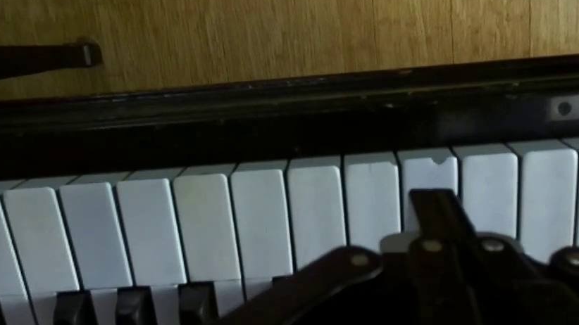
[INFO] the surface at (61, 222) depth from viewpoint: 22.5 centimeters
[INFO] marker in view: no
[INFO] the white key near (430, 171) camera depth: 20.3 centimeters
